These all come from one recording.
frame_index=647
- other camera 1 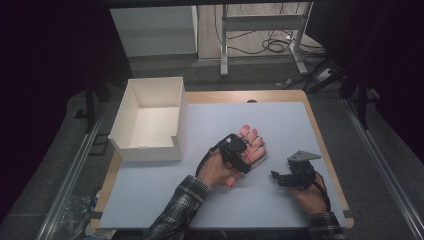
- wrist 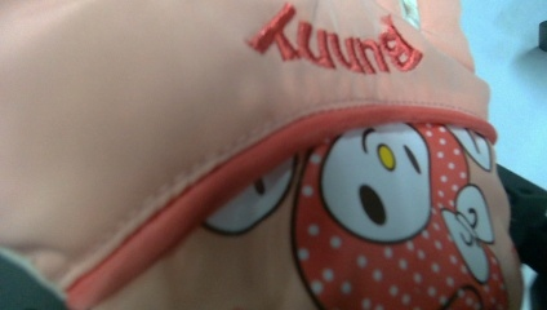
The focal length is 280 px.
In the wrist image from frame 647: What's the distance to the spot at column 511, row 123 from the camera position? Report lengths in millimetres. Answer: Approximately 115 mm.
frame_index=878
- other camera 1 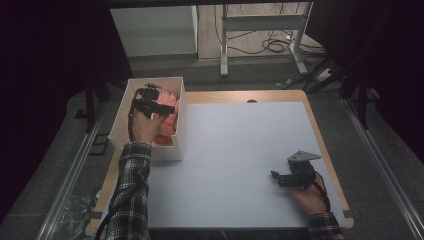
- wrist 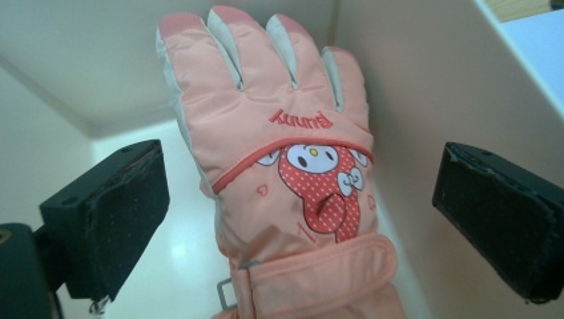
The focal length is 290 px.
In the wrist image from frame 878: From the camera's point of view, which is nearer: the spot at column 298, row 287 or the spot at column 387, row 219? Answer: The spot at column 298, row 287 is closer.
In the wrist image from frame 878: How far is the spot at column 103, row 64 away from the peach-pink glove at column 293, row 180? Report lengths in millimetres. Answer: 171 mm
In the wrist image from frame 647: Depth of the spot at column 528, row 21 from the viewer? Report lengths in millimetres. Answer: Roughly 121 mm.
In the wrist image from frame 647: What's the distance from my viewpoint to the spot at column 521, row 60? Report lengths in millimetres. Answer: Depth: 119 mm.
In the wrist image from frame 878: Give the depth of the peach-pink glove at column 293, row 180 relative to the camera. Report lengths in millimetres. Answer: It's 133 mm away.
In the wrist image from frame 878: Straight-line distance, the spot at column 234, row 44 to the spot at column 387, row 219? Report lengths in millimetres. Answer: Estimated: 159 mm.
